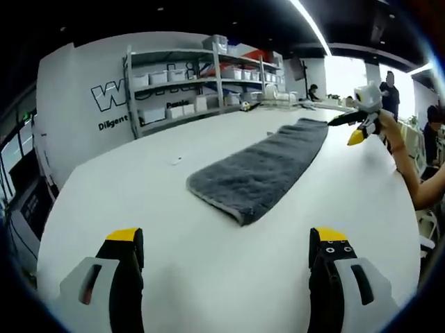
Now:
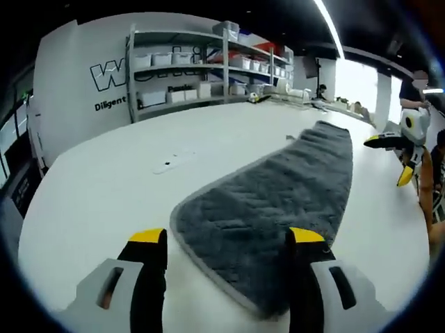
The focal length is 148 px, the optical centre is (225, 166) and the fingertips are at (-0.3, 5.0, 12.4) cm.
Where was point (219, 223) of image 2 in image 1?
[215, 178]
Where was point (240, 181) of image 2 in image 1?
[229, 160]
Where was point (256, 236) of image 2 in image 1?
[237, 181]
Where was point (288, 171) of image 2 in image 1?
[262, 152]
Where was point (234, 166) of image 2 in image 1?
[225, 155]
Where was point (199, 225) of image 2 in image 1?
[204, 181]
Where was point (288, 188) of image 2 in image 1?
[260, 160]
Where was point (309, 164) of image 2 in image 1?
[280, 147]
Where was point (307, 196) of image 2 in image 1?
[273, 163]
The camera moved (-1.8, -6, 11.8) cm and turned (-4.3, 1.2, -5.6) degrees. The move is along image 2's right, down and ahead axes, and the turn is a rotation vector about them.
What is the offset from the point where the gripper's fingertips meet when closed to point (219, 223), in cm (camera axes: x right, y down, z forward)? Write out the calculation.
Same point in image 1: (215, 178)
Lens distortion: small
Without the rotation = (215, 178) rotated by (4.3, -1.2, 5.6) degrees = (211, 166)
Shift in y = 166 - 223 = -57 px
Pixels from centre = 166 - 166 = 0 px
Depth = (focal length × move down - pixels from centre × move ahead) / shift = (148 × (-6) - 0 × 11.8) / (-57) = (-888 - 0) / (-57) = -888 / (-57) = 15.6 cm
Right of the camera ≈ -0.6 cm
Down from the camera ≈ 6.3 cm
Offset = (right, down, depth) - fingertips = (-0.6, 6.3, 15.6) - (-0.3, 5.0, 12.4) = (-0.3, 1.3, 3.2) cm
Between the fingers? no
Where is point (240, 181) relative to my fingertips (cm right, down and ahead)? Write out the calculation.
Same point in image 1: (229, 160)
Lens distortion: small
Without the rotation = (229, 160) rotated by (4.3, -1.2, 5.6) degrees = (227, 149)
Shift in y = 149 - 181 = -32 px
Pixels from centre = 149 - 166 = -17 px
Depth = (focal length × move down - pixels from centre × move ahead) / shift = (148 × (-6) - (-17) × 11.8) / (-32) = (-888 - (-200.6)) / (-32) = -687.4 / (-32) = 21.5 cm
Right of the camera = (x - centre x) × depth / focal length = (240 - 225) × 21.5 / 148 = 2.2 cm
Down from the camera = (y - centre y) × depth / focal length = (181 - 166) × 21.5 / 148 = 2.2 cm
Offset = (right, down, depth) - fingertips = (2.2, 2.2, 21.5) - (-0.3, 5.0, 12.4) = (2.5, -2.8, 9.1) cm
Between the fingers? no
